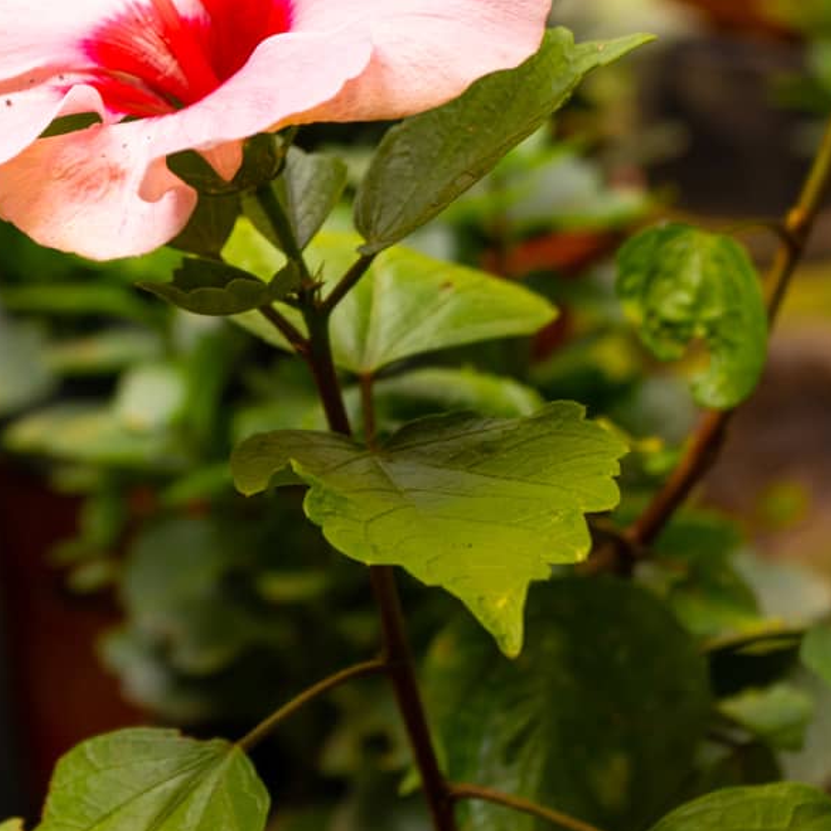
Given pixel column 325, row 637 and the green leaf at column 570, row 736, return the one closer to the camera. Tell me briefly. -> The green leaf at column 570, row 736 is closer.
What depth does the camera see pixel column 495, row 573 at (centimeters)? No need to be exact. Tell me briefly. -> Close to 58 centimeters.
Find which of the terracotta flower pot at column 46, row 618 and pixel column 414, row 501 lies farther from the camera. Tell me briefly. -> I think the terracotta flower pot at column 46, row 618.
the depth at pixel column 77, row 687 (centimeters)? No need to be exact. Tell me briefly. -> I'd say 96 centimeters.
